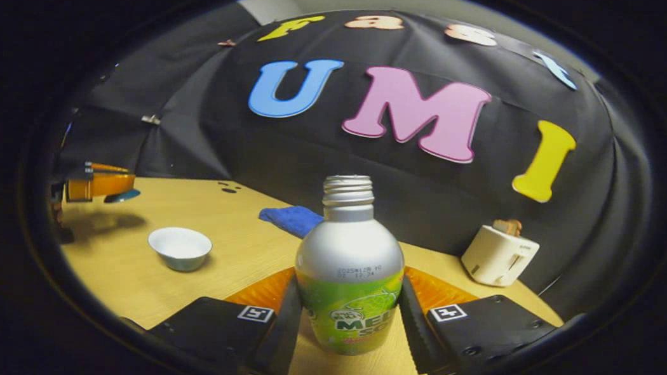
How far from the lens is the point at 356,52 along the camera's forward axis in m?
0.517

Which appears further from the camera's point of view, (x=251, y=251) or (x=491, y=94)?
(x=491, y=94)

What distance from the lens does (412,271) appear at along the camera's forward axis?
11.9 centimetres

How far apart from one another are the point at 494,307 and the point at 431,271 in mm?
420

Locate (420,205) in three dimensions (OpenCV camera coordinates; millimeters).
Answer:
(251, 59, 540)

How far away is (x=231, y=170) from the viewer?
0.747 meters

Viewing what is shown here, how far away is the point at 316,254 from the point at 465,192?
0.538m

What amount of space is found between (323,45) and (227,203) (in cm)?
65.6

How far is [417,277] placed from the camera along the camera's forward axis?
11.1 cm

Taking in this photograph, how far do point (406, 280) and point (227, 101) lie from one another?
34.67 inches

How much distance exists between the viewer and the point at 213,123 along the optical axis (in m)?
0.722

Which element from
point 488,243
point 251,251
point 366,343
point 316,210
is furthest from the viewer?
point 316,210

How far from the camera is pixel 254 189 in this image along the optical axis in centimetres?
72.8

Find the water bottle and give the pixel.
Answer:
[349, 271]

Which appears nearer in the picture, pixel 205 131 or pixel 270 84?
pixel 270 84

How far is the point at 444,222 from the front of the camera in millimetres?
523

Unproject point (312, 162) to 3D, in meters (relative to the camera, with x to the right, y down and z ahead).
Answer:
(-0.067, -0.088, 0.624)

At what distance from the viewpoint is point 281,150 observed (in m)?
0.650
